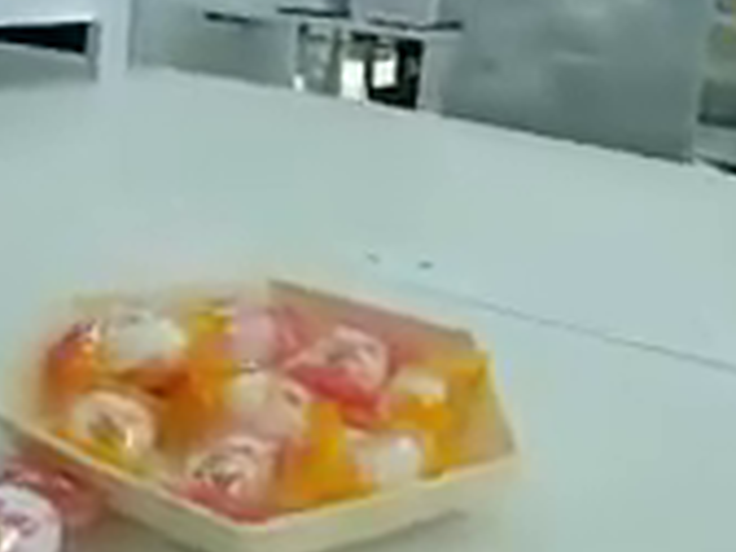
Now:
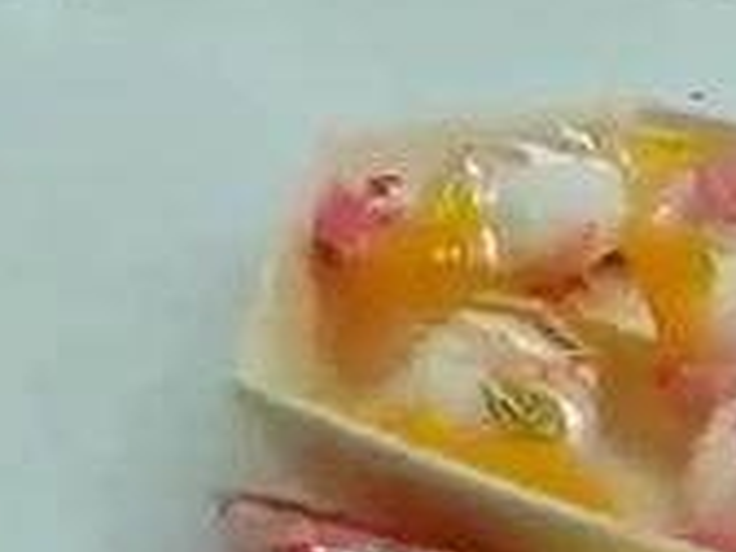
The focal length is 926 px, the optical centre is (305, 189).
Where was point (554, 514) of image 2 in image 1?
[104, 471]
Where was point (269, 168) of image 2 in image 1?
[60, 304]
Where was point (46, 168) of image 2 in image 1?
out of view
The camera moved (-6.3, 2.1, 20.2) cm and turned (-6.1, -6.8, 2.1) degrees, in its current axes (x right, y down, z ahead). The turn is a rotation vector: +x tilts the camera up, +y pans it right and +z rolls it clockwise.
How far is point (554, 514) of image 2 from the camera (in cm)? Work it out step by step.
In image 1: (104, 471)
Lens distortion: too large to triangulate
Estimated depth ≈ 10.8 cm
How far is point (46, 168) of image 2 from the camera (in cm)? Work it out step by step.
In image 1: out of view, so can't triangulate
Estimated depth ≈ 32.2 cm
